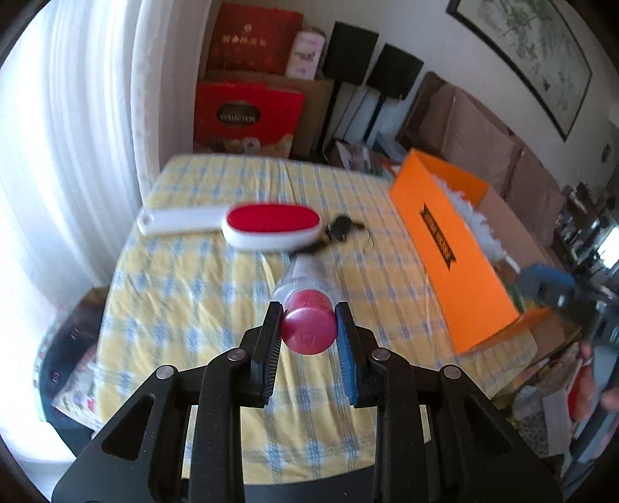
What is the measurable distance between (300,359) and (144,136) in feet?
1.109

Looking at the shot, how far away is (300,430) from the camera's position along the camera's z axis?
14.0cm

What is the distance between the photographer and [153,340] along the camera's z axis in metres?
0.155

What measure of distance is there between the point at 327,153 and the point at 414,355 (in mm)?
916

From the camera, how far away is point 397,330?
0.726ft

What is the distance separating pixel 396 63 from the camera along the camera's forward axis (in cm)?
66.7

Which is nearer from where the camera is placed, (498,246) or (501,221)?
(498,246)

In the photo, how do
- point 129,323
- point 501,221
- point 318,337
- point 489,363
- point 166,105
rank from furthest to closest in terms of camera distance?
point 501,221 > point 166,105 > point 489,363 > point 129,323 > point 318,337

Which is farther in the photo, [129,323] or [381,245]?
[381,245]

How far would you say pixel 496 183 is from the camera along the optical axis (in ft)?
3.003

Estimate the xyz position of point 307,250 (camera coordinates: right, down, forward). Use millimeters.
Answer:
(0, 1, 257)

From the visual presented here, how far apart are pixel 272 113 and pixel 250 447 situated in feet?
2.130

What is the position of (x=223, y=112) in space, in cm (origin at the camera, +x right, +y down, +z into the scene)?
(-21.3, -34.7, 50.9)

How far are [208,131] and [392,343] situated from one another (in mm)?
624

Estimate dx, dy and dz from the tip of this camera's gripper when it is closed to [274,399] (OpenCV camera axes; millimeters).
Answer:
(-25, 78, 22)

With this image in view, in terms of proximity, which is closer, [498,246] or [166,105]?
[498,246]

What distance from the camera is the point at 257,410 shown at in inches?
5.67

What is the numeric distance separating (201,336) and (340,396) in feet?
0.402

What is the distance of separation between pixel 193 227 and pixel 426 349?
27.1 centimetres

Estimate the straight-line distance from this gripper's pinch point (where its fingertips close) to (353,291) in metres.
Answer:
0.120

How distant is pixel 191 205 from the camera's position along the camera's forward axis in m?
0.259

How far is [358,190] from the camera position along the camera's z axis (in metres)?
0.374

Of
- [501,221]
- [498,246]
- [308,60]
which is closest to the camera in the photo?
[498,246]

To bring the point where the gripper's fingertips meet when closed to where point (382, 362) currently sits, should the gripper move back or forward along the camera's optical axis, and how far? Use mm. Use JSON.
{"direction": "back", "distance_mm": 60}

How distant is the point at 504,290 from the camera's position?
0.164 meters

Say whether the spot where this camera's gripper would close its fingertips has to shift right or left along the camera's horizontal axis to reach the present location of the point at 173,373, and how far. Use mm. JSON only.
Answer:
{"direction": "left", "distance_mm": 43}

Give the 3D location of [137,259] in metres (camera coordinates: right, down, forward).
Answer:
(-0.170, 0.009, 0.196)
